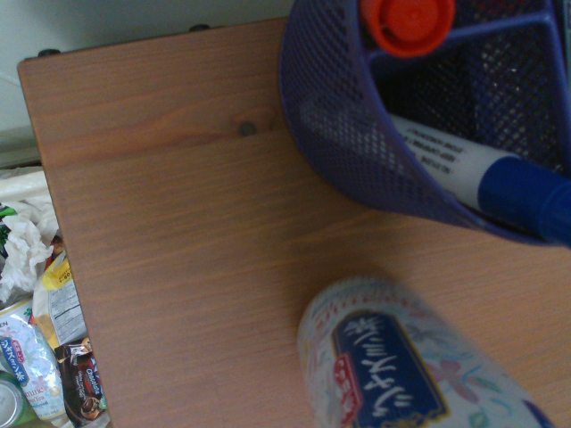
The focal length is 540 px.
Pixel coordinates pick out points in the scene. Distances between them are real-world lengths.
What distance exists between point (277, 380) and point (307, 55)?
0.440ft

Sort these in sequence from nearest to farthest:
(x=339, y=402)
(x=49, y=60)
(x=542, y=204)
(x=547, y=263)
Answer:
1. (x=542, y=204)
2. (x=339, y=402)
3. (x=49, y=60)
4. (x=547, y=263)

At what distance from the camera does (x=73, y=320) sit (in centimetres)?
62.2

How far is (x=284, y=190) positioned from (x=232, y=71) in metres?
0.050

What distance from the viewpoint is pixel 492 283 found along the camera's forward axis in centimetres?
23.8

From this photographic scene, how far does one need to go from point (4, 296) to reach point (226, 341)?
19.84 inches

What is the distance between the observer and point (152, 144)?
207mm

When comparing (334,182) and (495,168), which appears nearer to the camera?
(495,168)

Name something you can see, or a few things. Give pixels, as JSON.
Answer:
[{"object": "blue mesh organiser", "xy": [348, 152]}]

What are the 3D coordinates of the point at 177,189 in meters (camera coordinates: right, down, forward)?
(-0.042, -0.008, 0.210)

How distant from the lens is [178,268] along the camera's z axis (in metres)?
0.213

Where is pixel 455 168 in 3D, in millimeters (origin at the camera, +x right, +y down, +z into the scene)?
(42, -10, 136)

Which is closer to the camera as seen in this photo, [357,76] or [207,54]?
[357,76]

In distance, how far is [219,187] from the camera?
213 mm

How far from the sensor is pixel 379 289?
19.4 cm

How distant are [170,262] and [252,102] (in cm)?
7.0

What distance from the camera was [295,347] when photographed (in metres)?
0.224

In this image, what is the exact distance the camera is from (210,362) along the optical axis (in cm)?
21.8
